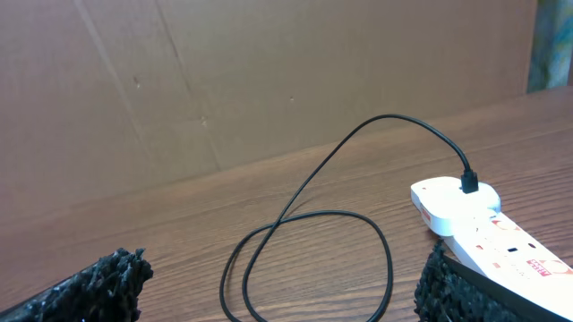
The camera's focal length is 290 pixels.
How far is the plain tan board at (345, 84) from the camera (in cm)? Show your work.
Physical size ≈ 67.9 cm
Endpoints: (191, 84), (525, 84)
Size in pixels = 525 − 191 = 334 px
Distance = focal length × physical size ÷ size in pixels = 290 × 67.9 ÷ 334 = 59.0 cm
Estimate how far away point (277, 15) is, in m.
0.533
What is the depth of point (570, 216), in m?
0.303
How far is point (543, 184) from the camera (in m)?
0.354
